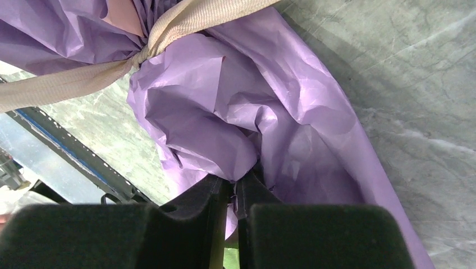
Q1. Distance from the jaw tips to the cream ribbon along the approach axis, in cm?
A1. 0.9 cm.

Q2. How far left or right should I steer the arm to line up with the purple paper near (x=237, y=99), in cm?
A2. Right by 0.4 cm.

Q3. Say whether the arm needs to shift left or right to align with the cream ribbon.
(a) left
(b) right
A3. a

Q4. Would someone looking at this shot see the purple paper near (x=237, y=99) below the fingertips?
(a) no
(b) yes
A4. a

